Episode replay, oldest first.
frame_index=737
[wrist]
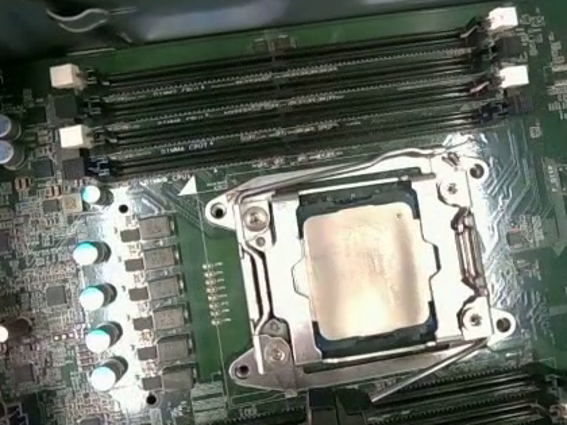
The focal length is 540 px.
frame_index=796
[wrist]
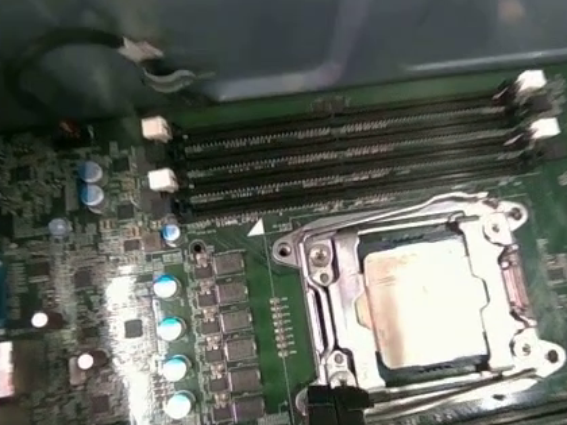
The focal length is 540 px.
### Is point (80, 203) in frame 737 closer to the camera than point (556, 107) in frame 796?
Yes

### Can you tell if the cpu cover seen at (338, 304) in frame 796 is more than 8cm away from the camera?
Yes

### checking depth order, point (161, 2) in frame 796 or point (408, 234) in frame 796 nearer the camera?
Point (161, 2) in frame 796

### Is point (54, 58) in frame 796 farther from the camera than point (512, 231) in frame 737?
No

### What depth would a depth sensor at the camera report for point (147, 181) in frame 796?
20.7cm

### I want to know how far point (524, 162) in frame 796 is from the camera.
21.2cm

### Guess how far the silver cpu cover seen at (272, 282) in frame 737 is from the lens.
18.3cm

